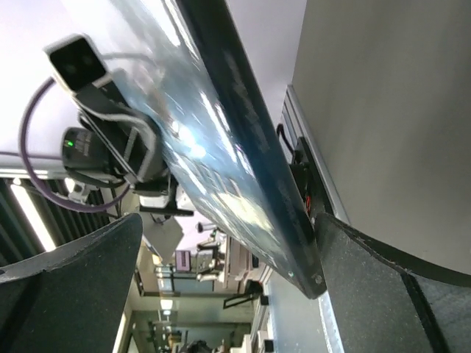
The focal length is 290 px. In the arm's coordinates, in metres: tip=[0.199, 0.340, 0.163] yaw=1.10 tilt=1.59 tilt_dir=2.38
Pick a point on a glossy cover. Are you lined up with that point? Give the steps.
Glossy cover: at (192, 80)
Going straight down, the gripper lands at: (253, 219)
Error right in the image ≈ 0.068 m, ignoring height (the point only appears left of the landing spot because of the viewpoint)
Error up in the image ≈ -0.002 m
Image right, in the arm's axes = (cos(yaw), sin(yaw)) = (cos(1.10), sin(1.10)) = (0.454, 0.891)
Image up, in the arm's axes = (-sin(yaw), cos(yaw)) = (-0.891, 0.454)
Move = error right × image right + error up × image up = 0.068 × (0.454, 0.891) + (-0.002) × (-0.891, 0.454) = (0.033, 0.060) m
Goal = tip + move = (0.199, 0.340) + (0.033, 0.060) = (0.232, 0.400) m
Length of the move = √(0.033² + 0.060²) = 0.068 m
Lined up (within 0.02 m)? 0.068 ≥ 0.02, so no
